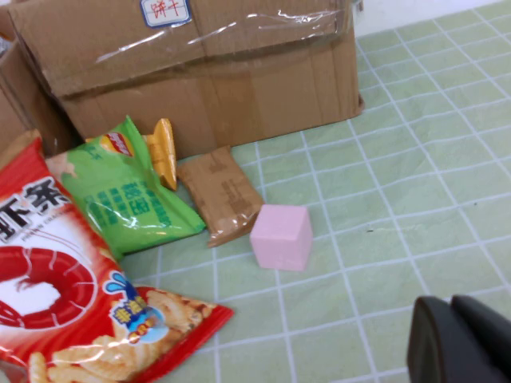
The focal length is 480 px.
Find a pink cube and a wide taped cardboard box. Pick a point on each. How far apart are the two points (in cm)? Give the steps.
Pink cube: pixel (281, 236), depth ≈ 35.6 cm
Wide taped cardboard box: pixel (208, 72), depth ≈ 45.6 cm
Difference across the image ≈ 16.1 cm
Depth difference = 45.6 - 35.6 = 10.0 cm
Straight-line distance = √(difference across the image² + depth difference²) = √(16.1² + 10.0²) = 19.0 cm
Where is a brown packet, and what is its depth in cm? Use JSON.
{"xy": [219, 192], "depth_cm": 44.0}
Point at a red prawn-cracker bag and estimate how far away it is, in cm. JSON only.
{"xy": [48, 279], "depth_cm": 30.4}
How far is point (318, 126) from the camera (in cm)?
51.3
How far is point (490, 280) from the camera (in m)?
0.330
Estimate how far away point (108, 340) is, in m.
0.296
